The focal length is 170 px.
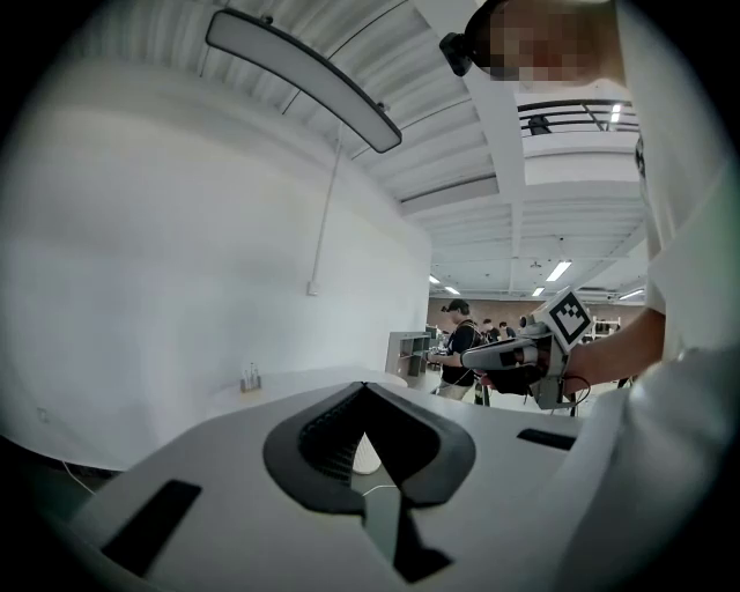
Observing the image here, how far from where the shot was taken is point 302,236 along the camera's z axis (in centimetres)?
106.0

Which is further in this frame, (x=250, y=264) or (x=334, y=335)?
(x=334, y=335)

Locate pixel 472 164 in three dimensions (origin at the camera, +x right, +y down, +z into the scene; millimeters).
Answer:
(906, -1157, 1166)

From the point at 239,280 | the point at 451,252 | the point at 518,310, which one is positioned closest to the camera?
the point at 239,280

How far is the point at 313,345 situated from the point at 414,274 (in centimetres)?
153.5

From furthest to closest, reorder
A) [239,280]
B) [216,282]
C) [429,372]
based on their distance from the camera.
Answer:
[429,372] → [239,280] → [216,282]

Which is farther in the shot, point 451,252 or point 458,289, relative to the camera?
point 458,289

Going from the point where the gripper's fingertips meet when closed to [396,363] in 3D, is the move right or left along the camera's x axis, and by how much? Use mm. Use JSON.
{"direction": "right", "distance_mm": 289}

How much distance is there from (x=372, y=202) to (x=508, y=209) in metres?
1.58

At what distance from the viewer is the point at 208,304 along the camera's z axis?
27.01 inches

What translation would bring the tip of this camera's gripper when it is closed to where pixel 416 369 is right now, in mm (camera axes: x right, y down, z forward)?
(636, 900, 2059)

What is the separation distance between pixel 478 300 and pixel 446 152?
5.63 meters

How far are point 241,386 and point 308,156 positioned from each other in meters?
1.49

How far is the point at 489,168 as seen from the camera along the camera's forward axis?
114.4 centimetres

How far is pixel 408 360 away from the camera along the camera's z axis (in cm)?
210.1

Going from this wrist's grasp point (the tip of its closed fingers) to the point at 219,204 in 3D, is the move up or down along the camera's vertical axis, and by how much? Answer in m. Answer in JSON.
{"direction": "up", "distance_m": 0.535}

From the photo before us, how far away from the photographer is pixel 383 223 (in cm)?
166.8

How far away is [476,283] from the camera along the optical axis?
189.26 inches

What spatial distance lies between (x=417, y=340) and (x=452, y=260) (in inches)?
88.17

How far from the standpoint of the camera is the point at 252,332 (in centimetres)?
86.0

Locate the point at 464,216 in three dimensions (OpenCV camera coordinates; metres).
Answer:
(1.235, -1.040, 1.961)

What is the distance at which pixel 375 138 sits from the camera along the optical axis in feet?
2.56

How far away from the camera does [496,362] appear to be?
20.5cm

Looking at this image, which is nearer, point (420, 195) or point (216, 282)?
point (216, 282)

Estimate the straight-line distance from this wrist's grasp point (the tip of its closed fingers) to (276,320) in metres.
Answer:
1.02

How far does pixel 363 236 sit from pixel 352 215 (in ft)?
0.67

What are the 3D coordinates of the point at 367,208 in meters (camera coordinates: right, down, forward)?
(-0.009, -0.811, 1.488)
